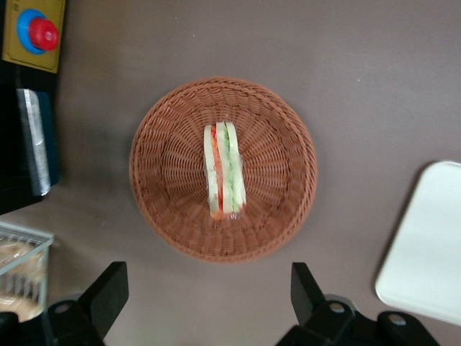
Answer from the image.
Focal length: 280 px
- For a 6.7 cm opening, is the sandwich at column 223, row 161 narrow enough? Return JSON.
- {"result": true}
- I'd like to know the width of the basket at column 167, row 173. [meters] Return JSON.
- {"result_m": 0.293}
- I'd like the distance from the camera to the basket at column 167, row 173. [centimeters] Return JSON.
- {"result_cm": 48.7}
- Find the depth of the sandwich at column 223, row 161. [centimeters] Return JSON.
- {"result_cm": 40.2}
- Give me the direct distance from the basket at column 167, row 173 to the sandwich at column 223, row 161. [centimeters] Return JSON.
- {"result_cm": 13.3}
